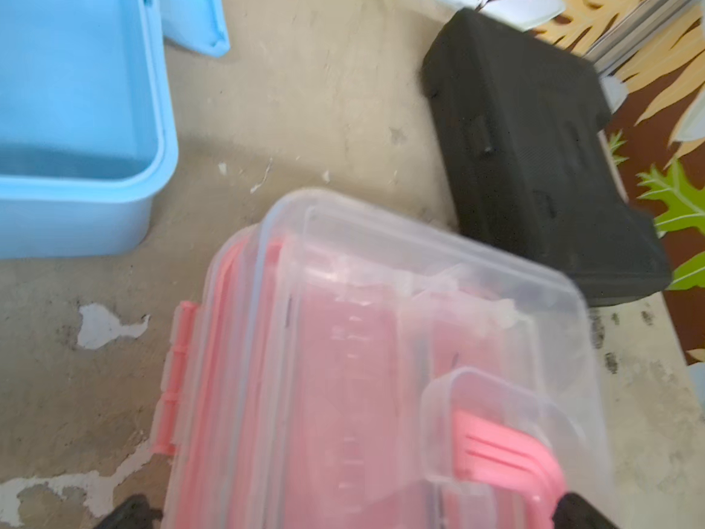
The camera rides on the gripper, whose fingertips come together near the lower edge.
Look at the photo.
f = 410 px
Please tell me the depth of the blue handle at x=192, y=20 as seen from the camera. (Unit: centimeters) Digits only. 24.0
Where's the blue handle at x=192, y=20 relative to the claw, left or right? left
